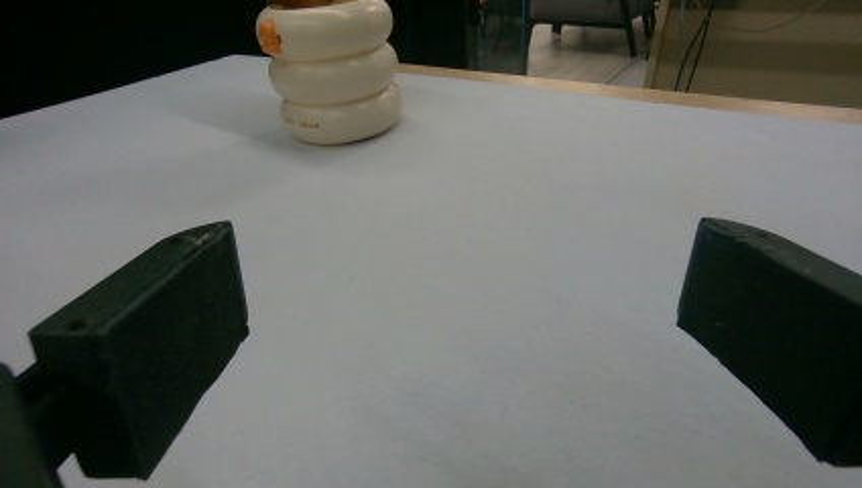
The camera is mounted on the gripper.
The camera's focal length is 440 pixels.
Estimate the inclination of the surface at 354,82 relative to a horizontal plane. 89°
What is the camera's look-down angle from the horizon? 36°
